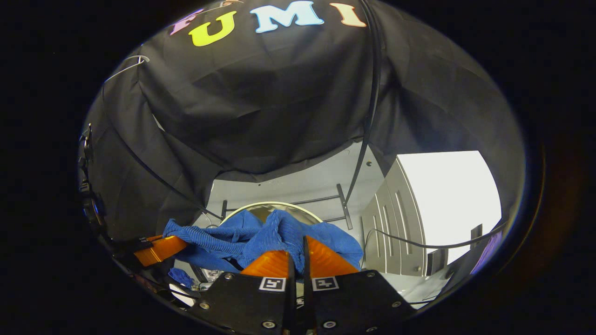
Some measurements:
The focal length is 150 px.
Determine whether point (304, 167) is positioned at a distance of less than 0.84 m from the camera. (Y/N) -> N.
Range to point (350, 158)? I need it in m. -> 1.184
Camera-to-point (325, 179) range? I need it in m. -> 1.123
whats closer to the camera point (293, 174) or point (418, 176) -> point (418, 176)
